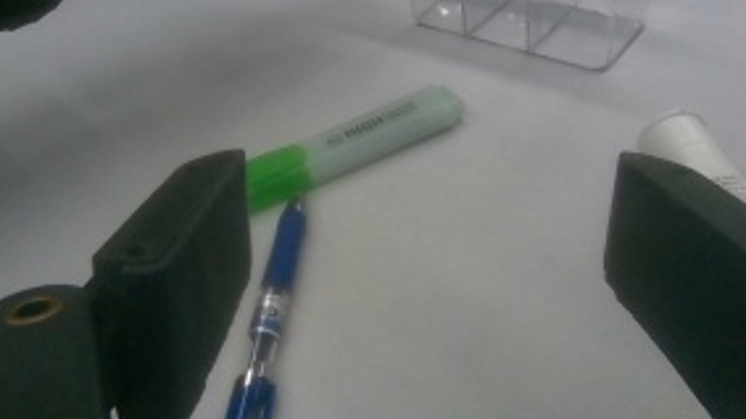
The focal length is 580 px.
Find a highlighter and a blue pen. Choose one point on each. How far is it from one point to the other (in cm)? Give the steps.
Highlighter: pixel (288, 169), depth ≈ 25.7 cm
Blue pen: pixel (251, 417), depth ≈ 17.9 cm
Difference across the image ≈ 7.5 cm
Depth difference = 25.7 − 17.9 = 7.8 cm
Straight-line distance = √(difference across the image² + depth difference²) = √(7.5² + 7.8²) = 10.8 cm
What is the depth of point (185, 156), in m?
0.299
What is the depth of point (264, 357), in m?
0.195
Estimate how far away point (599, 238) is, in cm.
21.8
